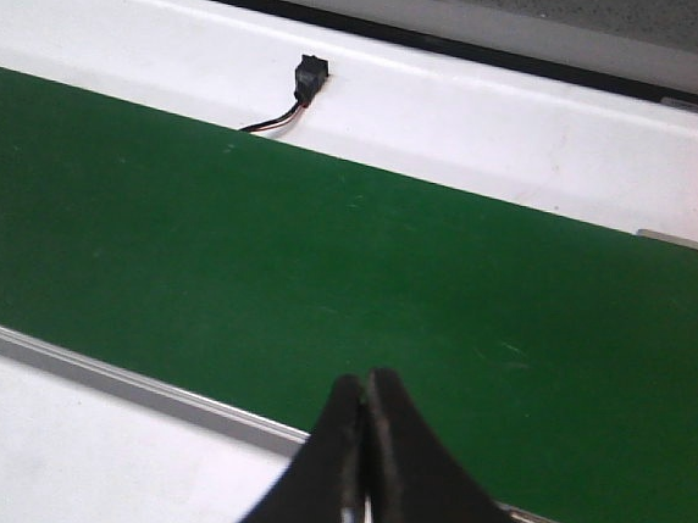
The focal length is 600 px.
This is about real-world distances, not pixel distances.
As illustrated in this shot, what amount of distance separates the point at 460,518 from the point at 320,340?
0.21m

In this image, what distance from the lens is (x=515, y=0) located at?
402 millimetres

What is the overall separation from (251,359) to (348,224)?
84 mm

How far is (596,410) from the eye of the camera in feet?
0.84

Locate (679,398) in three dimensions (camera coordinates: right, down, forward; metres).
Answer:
(0.143, 0.059, 0.256)

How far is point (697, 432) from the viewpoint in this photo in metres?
0.25

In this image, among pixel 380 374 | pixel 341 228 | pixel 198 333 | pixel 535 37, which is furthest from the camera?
pixel 535 37

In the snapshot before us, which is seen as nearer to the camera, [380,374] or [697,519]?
[380,374]

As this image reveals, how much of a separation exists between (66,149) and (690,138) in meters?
0.40

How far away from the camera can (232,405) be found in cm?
26.4

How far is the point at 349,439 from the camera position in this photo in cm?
8.9

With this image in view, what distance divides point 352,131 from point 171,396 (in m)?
0.23

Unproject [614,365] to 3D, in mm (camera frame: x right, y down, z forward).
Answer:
(118, 46, 265)

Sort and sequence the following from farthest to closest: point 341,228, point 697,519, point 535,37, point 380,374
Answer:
point 535,37, point 341,228, point 697,519, point 380,374

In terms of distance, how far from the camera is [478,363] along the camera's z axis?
268 millimetres

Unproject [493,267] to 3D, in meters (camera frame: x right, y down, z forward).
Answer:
(0.071, 0.003, 0.291)

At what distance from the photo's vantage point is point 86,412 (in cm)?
33.6

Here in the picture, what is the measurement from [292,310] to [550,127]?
0.25 m

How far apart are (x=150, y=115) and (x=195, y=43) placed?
0.504ft

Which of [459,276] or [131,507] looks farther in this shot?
[131,507]

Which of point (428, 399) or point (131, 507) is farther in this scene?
point (131, 507)

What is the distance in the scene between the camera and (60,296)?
0.964 feet

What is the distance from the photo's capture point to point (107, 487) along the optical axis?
0.32 meters
